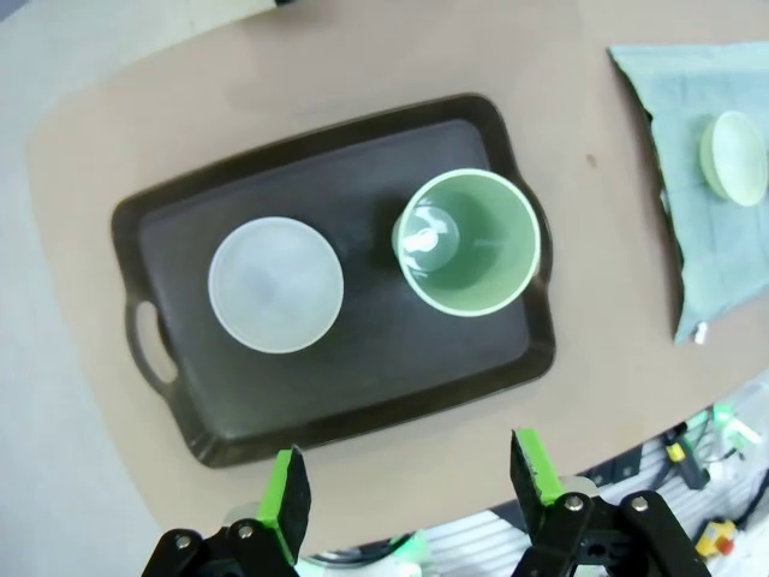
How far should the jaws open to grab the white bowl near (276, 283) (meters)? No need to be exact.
Around 0.12 meters across.

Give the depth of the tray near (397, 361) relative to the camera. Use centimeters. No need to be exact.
Around 44 centimeters.

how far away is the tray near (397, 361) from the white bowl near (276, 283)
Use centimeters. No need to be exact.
Around 14 centimeters, point to point.

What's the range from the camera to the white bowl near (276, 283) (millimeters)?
It's 388 millimeters away.

